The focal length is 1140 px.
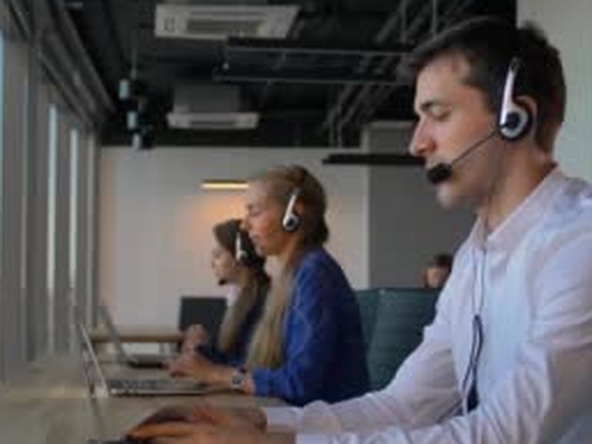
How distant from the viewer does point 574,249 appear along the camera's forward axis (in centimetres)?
141

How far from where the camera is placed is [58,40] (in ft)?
30.7

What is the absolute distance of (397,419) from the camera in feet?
6.00

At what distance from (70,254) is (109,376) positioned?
8.93m

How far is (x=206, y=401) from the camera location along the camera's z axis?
7.46 ft

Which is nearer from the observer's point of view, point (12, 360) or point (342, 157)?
point (12, 360)

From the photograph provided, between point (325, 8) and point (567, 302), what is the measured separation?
339 inches

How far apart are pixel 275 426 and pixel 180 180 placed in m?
12.7

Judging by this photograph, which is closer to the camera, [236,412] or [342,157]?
[236,412]

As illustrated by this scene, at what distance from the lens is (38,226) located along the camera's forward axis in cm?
882

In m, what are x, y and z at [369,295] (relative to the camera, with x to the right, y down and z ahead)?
(0.23, 0.23, 3.60)

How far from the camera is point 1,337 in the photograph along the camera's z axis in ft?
25.8

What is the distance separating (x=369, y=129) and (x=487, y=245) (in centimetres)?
1270

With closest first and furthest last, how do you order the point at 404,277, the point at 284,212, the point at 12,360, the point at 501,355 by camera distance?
1. the point at 501,355
2. the point at 284,212
3. the point at 12,360
4. the point at 404,277

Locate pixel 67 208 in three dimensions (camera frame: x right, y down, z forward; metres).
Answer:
(-2.29, -0.14, 11.43)

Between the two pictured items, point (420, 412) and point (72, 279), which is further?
point (72, 279)

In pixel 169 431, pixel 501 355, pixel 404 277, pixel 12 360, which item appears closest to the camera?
pixel 169 431

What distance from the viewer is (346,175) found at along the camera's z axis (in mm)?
14514

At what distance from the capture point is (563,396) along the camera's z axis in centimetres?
133

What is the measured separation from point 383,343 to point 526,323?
1.51 metres

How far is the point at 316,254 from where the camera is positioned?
3041 mm

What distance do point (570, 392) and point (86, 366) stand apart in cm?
194

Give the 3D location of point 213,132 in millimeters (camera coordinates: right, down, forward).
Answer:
(-1045, -1130, 14387)
